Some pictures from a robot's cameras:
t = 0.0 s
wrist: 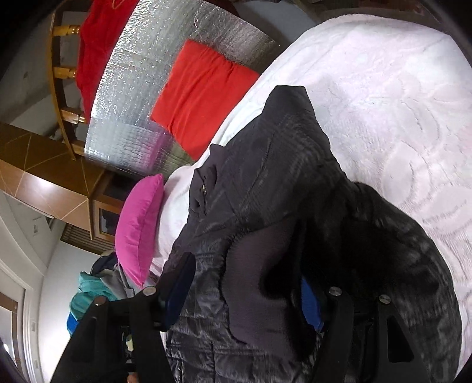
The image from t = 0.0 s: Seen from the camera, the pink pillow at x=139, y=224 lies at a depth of 0.507 m.
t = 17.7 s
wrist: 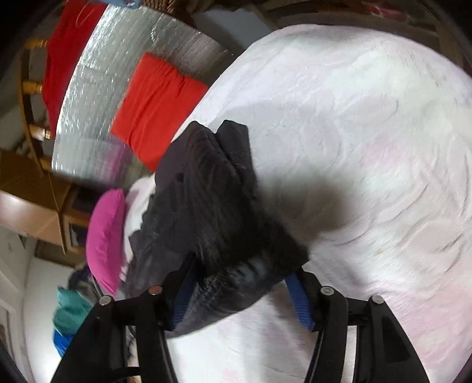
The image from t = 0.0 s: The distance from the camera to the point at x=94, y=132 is 0.650 m.
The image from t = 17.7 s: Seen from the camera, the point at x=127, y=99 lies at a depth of 0.547 m.
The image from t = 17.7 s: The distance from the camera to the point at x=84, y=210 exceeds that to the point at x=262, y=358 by 0.631 m.
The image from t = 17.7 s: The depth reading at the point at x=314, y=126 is 0.150 m.
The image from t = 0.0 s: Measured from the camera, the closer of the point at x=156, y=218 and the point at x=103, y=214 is the point at x=156, y=218.
